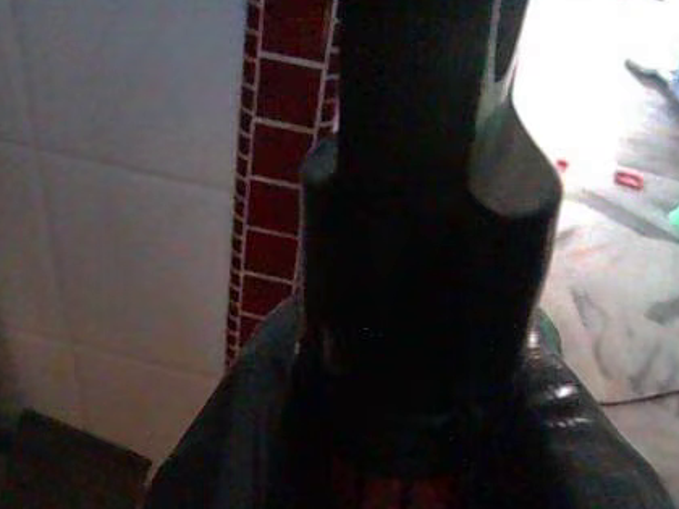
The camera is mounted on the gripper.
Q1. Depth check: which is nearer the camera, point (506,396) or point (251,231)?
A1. point (506,396)

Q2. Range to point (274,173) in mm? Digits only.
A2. 509

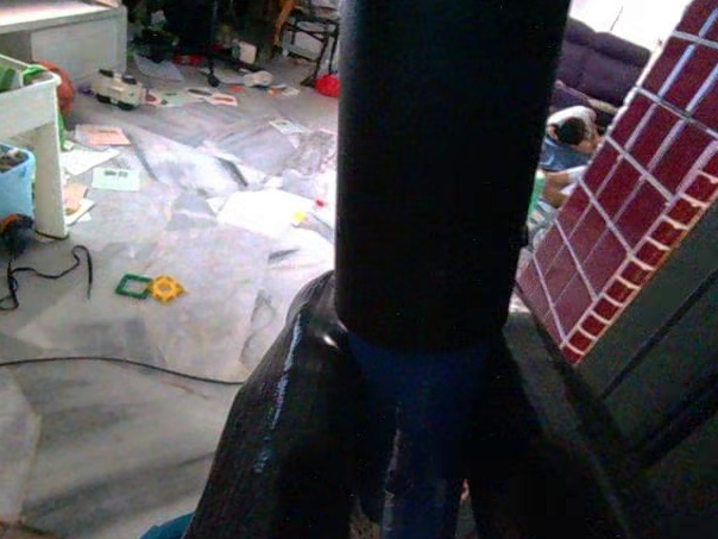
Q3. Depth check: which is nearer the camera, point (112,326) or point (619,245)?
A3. point (619,245)

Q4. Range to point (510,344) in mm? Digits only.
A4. 68

